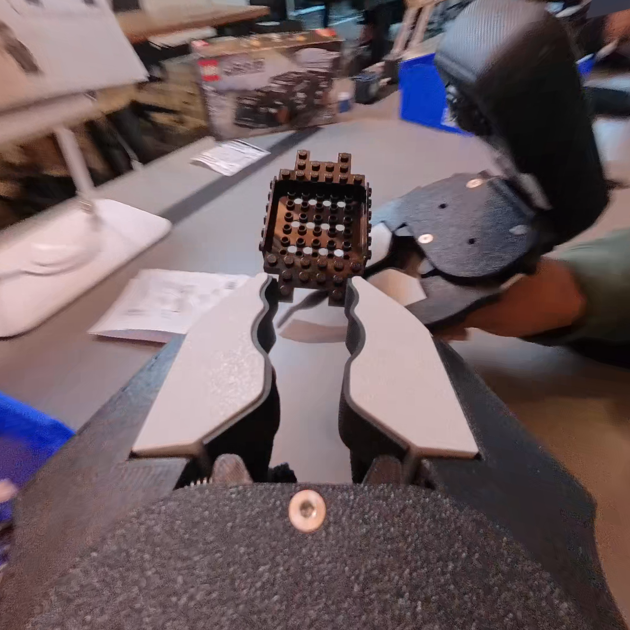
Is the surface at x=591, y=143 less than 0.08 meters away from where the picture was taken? No
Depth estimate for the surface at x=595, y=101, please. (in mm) 652 millimeters
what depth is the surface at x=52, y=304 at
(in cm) 32.3 centimeters
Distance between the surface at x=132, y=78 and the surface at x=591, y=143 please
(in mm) 404 millimeters
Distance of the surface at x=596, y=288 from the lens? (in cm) 18.9 centimeters
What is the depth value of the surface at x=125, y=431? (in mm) 65 millimeters
